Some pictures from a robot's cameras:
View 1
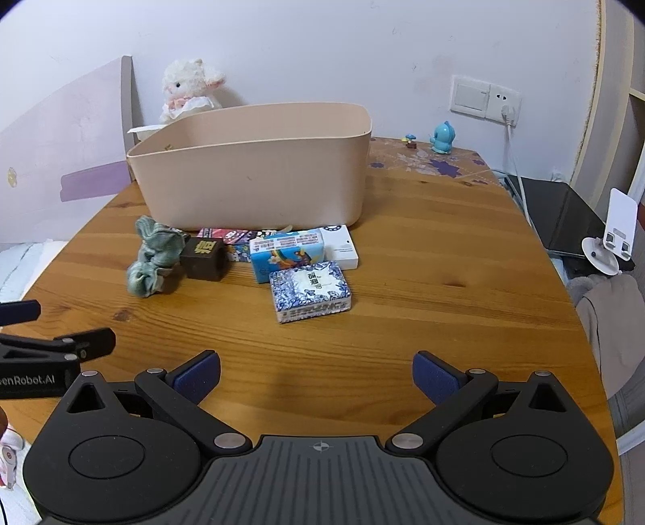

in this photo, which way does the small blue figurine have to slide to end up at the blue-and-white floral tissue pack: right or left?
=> left
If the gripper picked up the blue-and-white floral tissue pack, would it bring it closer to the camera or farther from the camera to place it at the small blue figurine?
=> farther
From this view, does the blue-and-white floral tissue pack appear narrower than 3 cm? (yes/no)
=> No
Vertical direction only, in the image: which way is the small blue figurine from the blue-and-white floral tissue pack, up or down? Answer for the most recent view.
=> up
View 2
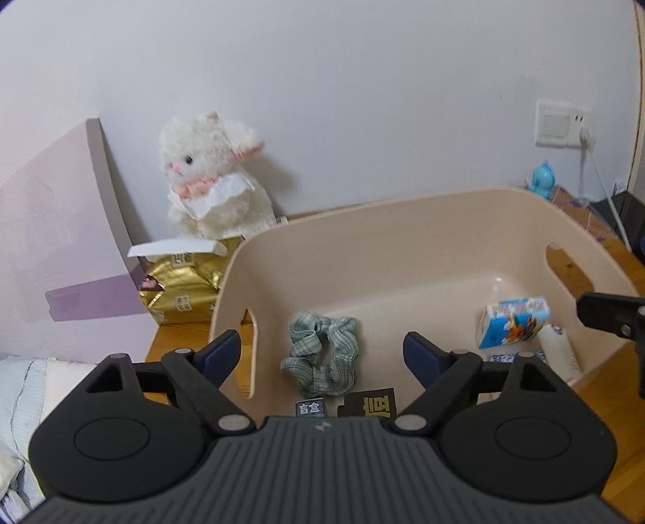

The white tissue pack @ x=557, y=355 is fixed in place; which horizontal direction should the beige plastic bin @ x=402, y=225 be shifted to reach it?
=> right
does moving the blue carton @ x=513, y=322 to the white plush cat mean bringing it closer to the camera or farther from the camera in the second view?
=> farther
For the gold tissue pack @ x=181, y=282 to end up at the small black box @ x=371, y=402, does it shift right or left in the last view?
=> right
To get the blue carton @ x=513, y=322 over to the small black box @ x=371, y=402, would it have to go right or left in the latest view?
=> left
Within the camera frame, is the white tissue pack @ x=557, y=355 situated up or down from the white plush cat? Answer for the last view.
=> down
